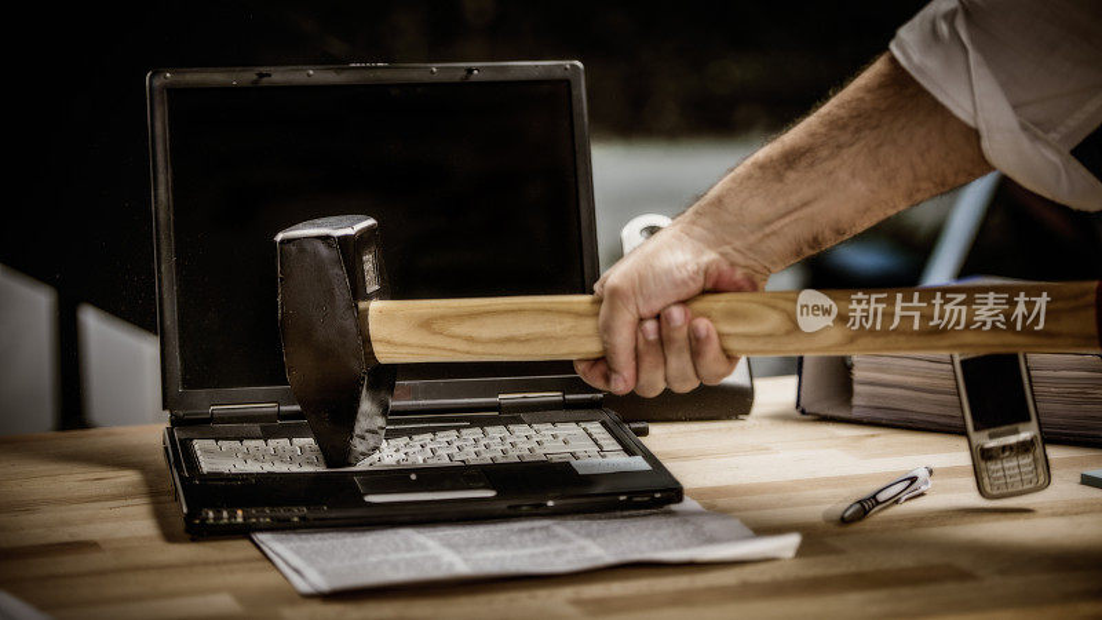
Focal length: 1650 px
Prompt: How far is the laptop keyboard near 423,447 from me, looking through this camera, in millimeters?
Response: About 1232mm

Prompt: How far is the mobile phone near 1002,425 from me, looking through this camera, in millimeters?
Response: About 1125mm

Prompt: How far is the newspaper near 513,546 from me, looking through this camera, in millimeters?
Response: About 1019mm

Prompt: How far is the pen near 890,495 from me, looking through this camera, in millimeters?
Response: About 1122mm

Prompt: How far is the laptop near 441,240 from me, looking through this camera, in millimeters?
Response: About 1368mm

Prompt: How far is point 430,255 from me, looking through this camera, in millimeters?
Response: About 1366mm

